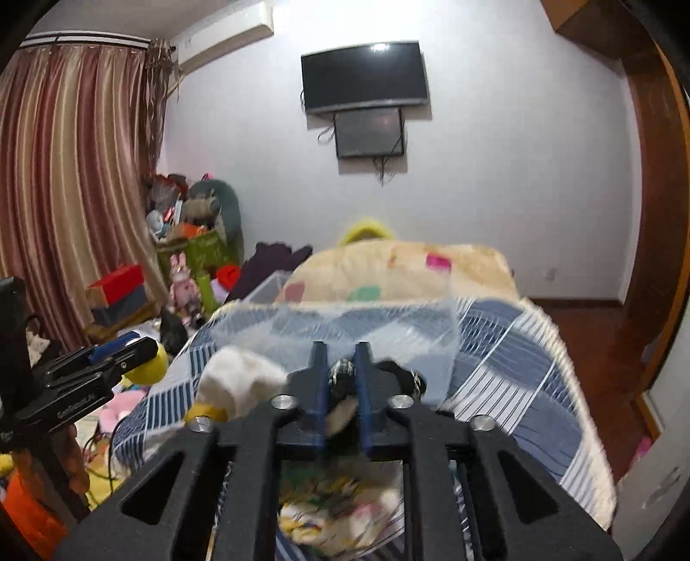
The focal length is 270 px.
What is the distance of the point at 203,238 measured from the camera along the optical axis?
5.026 ft

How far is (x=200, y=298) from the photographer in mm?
1071

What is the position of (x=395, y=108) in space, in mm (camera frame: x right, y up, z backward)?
(322, 987, -1222)

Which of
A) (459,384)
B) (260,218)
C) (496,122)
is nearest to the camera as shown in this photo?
(459,384)

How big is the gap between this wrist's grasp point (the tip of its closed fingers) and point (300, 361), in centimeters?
13.1

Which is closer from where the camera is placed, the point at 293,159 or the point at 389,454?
the point at 389,454

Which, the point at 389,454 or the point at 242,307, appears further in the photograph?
the point at 242,307

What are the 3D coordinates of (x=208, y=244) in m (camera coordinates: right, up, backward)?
(-0.834, 0.270, -1.576)

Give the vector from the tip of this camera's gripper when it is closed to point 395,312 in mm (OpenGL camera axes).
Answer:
(83, -2, -256)

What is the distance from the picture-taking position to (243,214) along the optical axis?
5.885ft

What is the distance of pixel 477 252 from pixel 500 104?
1.103 m

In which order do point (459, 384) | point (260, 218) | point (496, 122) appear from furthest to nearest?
1. point (260, 218)
2. point (496, 122)
3. point (459, 384)

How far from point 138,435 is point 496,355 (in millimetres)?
428

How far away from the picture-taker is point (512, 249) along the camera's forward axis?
1430 mm

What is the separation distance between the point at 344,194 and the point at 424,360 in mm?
1507

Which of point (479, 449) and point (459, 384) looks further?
point (459, 384)

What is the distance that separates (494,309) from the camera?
1.037 ft

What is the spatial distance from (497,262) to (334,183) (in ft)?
3.661

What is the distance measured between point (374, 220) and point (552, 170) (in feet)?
4.086

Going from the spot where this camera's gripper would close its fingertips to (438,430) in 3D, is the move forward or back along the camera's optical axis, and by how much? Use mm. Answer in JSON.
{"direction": "back", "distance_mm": 66}

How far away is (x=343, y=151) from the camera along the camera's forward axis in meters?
1.400

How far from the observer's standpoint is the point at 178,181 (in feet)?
5.401

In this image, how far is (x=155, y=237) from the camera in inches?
60.05

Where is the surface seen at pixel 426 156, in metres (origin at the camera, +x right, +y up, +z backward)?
(0.513, 0.754, -1.357)

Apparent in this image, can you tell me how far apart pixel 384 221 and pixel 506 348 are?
1.420m

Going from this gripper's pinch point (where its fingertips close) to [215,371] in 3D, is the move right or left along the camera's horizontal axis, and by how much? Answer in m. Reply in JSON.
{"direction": "left", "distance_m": 0.104}

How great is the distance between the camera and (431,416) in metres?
0.070
